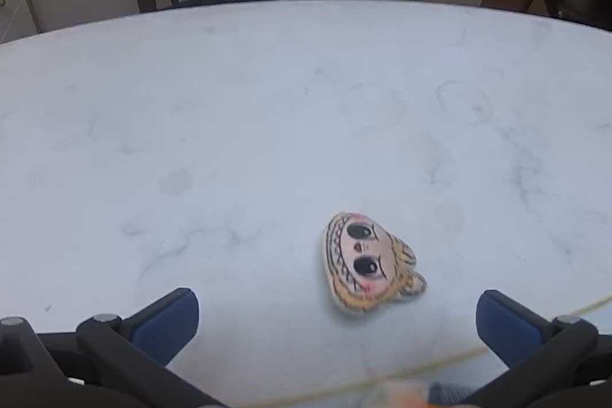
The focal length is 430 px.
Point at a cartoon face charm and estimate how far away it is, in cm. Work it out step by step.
Pixel: (366, 264)
Endpoints: (356, 213), (383, 303)
Apparent size = √((383 − 356)² + (303 − 213)²) = 94 px
Real size ≈ 4.7 cm
Depth = focal length × real size ÷ apparent size = 430 × 4.7 ÷ 94 = 21.5 cm
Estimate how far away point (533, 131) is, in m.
0.31
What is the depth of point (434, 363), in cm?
21.0
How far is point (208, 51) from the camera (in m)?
0.31
